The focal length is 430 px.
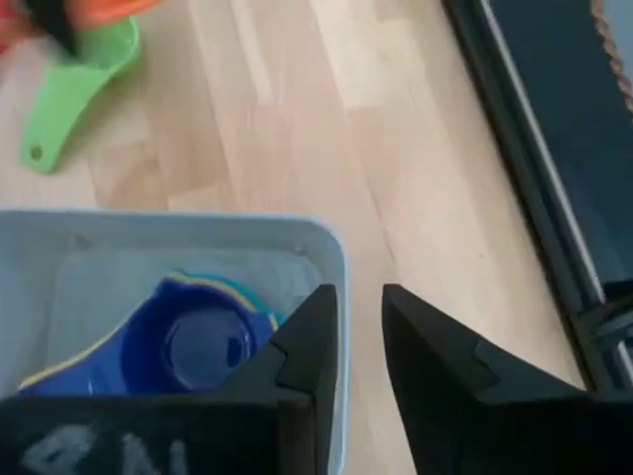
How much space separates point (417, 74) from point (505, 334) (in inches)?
7.87

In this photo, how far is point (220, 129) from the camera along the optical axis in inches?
12.25

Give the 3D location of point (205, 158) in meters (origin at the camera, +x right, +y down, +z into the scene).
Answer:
(-0.079, -0.056, 0.307)

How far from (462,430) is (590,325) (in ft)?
0.848

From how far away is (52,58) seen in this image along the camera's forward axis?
318mm

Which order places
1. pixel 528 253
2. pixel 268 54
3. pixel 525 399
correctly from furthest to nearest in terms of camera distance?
1. pixel 268 54
2. pixel 528 253
3. pixel 525 399

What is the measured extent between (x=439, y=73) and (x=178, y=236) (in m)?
0.227

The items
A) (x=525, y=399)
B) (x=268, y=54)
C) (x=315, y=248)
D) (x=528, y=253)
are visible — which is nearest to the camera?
(x=525, y=399)

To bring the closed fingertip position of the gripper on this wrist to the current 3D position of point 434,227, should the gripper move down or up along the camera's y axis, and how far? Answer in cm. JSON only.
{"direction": "up", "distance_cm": 2.6}

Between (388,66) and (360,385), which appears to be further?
(388,66)

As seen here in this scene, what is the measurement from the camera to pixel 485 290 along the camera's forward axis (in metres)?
0.294

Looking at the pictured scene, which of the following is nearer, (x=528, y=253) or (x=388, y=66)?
(x=528, y=253)

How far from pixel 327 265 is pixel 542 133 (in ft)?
0.603

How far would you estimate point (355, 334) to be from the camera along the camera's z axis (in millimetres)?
286

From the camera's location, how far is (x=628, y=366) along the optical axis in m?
0.266

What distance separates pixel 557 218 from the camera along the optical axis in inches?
11.30

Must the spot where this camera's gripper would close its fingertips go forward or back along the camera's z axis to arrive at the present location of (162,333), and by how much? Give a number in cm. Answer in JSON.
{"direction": "forward", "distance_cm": 13.8}

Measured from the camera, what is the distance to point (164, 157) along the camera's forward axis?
12.04 inches

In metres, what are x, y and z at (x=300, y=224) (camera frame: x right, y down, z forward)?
(-0.009, -0.007, 0.227)

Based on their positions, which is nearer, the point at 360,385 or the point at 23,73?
the point at 360,385

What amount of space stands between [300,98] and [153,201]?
12.9cm

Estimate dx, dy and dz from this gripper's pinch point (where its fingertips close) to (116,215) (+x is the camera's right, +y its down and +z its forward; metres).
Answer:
(-0.114, -0.030, 0.112)

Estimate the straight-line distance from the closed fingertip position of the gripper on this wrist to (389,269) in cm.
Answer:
19.0

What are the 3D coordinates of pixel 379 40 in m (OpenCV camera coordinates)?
(0.048, -0.152, 0.329)

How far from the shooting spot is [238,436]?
0.035 meters

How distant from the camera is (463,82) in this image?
0.324m

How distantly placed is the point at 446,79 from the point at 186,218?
0.733 ft
